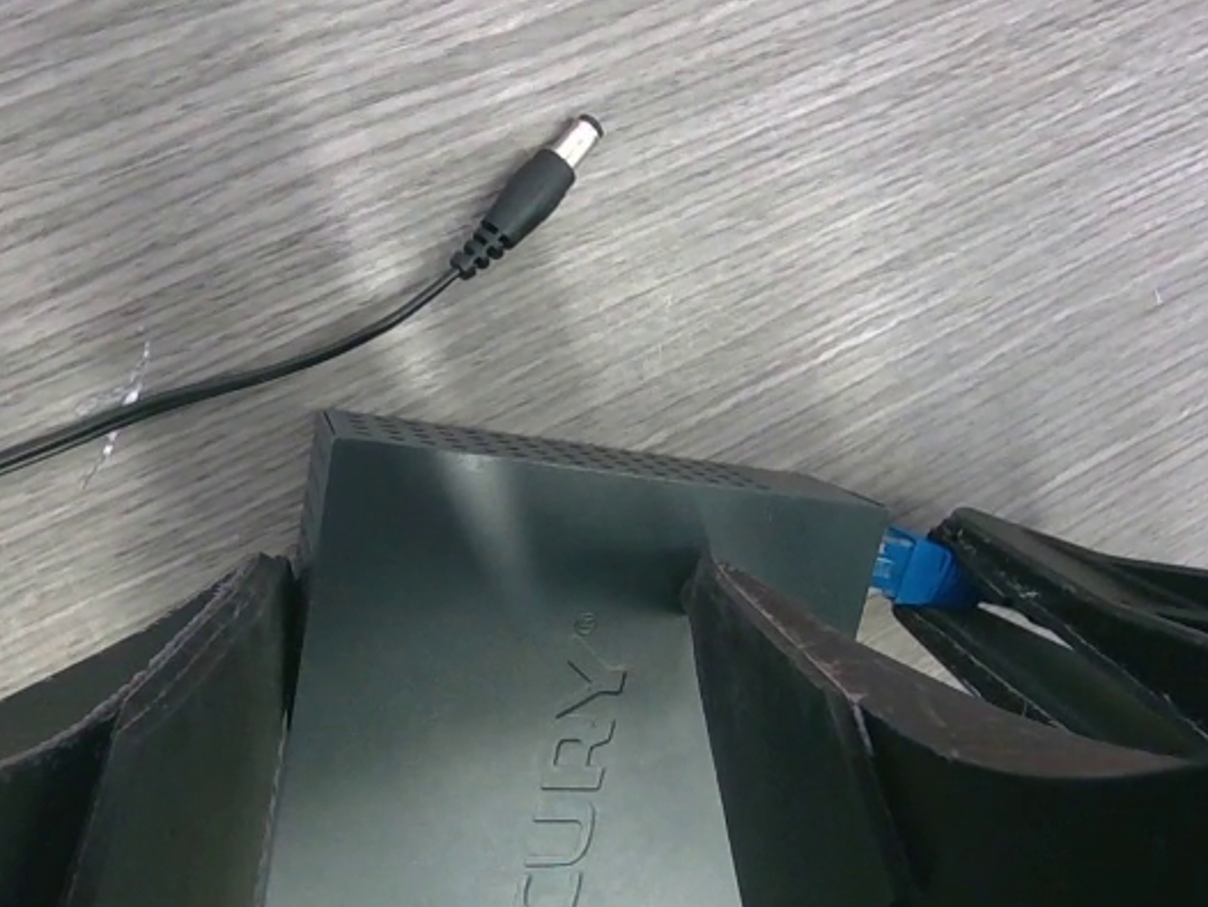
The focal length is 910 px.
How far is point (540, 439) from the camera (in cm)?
16.5
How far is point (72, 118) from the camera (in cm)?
13.4
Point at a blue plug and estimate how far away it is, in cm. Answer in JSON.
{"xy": [908, 568], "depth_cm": 17.3}
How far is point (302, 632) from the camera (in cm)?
13.4
